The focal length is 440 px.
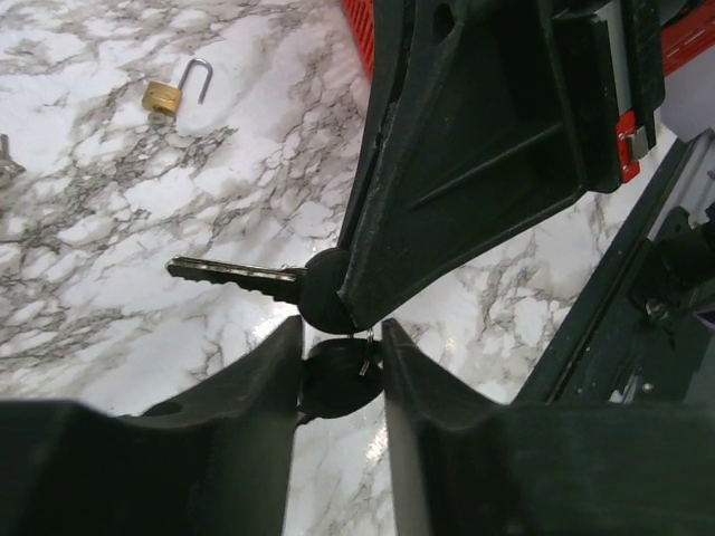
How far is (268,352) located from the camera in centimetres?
11.1

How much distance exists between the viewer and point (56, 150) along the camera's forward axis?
0.37m

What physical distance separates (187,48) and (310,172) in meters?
0.19

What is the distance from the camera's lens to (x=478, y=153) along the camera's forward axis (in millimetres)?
126

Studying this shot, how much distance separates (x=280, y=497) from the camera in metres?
0.11

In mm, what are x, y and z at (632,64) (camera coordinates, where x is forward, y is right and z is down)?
(112, 70, -54)

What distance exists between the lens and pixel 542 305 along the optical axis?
46.8 cm

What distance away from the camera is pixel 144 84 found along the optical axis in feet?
1.37

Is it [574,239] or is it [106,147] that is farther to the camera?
[574,239]

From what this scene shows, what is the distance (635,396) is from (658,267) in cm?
17.6

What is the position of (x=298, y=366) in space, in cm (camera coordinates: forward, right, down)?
(13.9, -2.0, 3.0)

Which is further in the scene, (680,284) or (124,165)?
(680,284)

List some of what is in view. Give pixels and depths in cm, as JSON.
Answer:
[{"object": "marble table", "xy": [101, 212], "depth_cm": 36.0}, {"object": "brass padlock", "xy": [165, 96], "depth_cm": 40.8}, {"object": "key", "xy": [229, 271], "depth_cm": 11.4}]

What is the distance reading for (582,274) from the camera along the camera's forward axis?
50.3 centimetres

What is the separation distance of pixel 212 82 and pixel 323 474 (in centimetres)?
38.7

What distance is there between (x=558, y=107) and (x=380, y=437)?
306 millimetres

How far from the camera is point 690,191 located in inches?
24.77

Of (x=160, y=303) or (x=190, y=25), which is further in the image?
(x=190, y=25)
